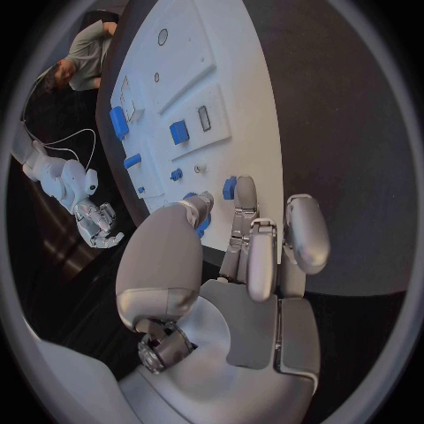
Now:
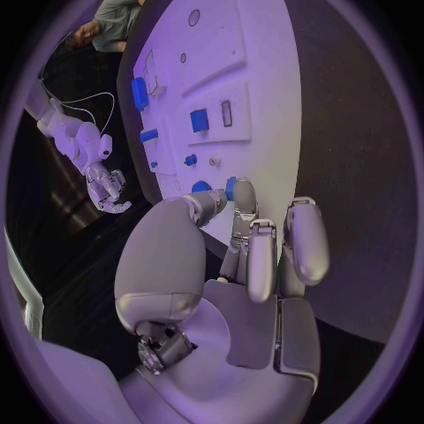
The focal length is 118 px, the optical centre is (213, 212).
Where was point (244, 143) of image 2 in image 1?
[225, 142]
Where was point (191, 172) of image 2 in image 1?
[178, 187]
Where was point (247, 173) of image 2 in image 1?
[233, 171]
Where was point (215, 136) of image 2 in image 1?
[197, 143]
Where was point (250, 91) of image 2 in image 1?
[223, 92]
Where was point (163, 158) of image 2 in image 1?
[149, 180]
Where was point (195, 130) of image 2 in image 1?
[176, 143]
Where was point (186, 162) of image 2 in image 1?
[172, 178]
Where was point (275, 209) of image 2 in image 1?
[266, 198]
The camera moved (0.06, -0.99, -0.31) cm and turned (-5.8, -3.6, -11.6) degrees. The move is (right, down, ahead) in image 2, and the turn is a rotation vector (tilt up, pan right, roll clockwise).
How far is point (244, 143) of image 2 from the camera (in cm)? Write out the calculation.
Match in image 1: (225, 142)
Lens distortion: too large to triangulate
Depth by eye ~ 12.6 cm
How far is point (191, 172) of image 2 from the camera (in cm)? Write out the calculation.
Match in image 1: (178, 187)
Lens distortion: too large to triangulate
Depth by eye ~ 21.8 cm
